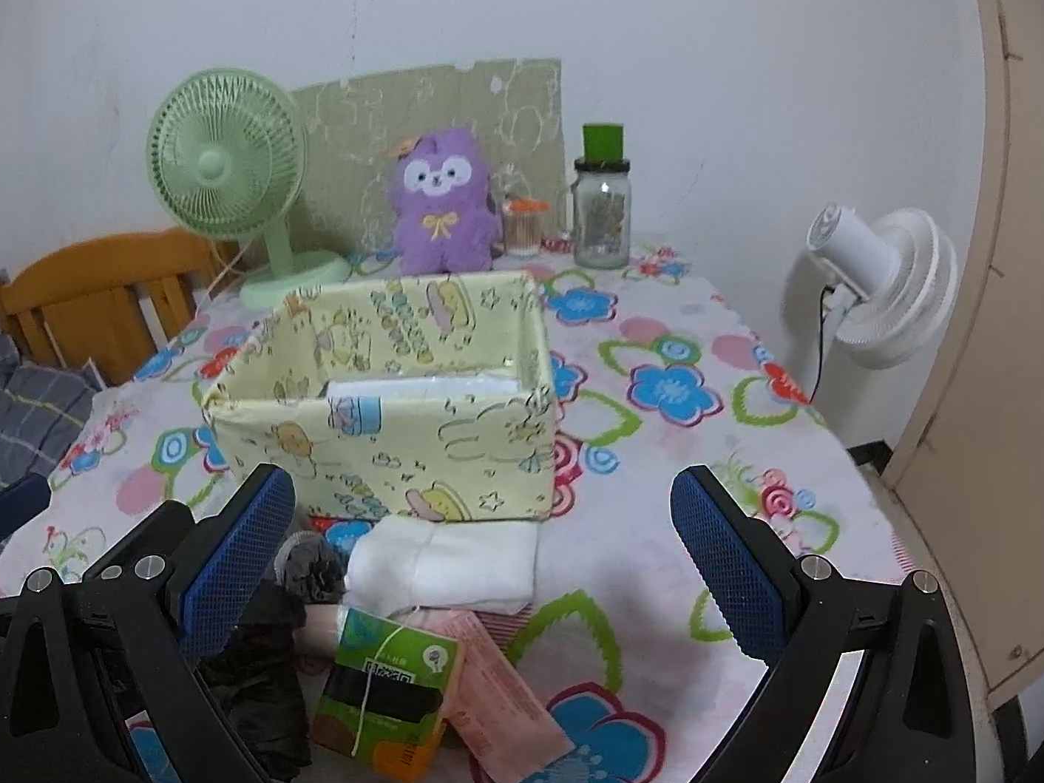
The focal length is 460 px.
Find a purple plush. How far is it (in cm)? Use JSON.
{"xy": [443, 203], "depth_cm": 56.2}
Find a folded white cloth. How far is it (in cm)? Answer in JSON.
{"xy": [449, 562], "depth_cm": 19.9}
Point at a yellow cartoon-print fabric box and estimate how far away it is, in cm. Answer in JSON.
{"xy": [390, 403], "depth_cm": 21.2}
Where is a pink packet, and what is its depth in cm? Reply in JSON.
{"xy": [500, 691], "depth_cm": 15.6}
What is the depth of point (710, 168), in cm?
63.3
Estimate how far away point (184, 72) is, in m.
0.55
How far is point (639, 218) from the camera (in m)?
0.68
